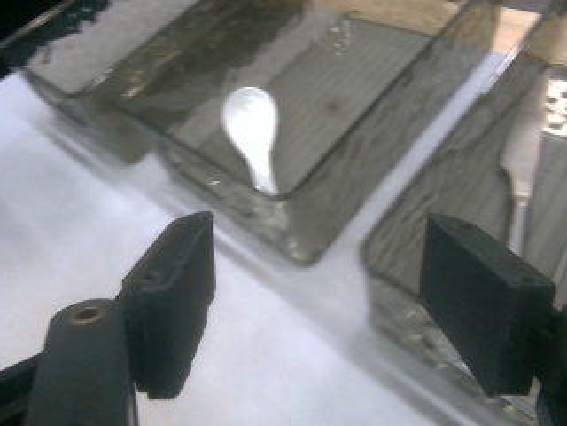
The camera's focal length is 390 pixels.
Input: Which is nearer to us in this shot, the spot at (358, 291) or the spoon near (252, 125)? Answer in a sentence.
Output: It's the spot at (358, 291).
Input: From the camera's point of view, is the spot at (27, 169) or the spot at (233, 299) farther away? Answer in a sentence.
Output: The farther one is the spot at (27, 169).
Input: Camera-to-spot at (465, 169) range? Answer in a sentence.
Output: It's about 237 millimetres away.
